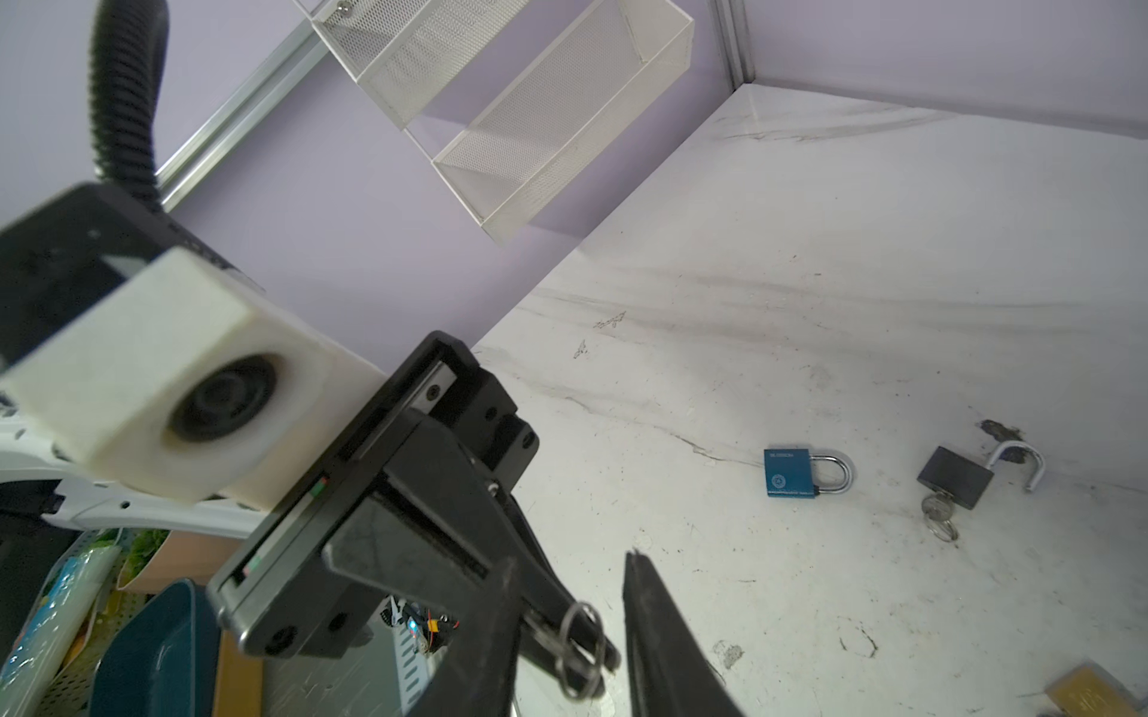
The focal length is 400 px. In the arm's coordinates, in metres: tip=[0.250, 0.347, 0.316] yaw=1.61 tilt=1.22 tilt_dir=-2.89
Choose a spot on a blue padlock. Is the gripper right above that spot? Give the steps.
Blue padlock: pixel (787, 461)
Spot straight below the gripper: (766, 660)
Error right in the picture ~ 0.057 m
Error up in the picture ~ 0.124 m
Picture right, in the arm's axes = (cos(yaw), sin(yaw)) = (cos(1.61), sin(1.61)) = (-0.039, 0.999)
Picture up, in the arm's axes = (-sin(yaw), cos(yaw)) = (-0.999, -0.039)
Move = error right * picture right + error up * picture up = 0.057 * (-0.039, 0.999) + 0.124 * (-0.999, -0.039) = (-0.126, 0.052) m
Target = tip + move = (0.250, 0.347) + (-0.126, 0.052) = (0.124, 0.399) m
Length of the move = sqrt((-0.126)**2 + 0.052**2) = 0.136 m
Lined up (within 0.02 m)? 0.136 >= 0.02, so no
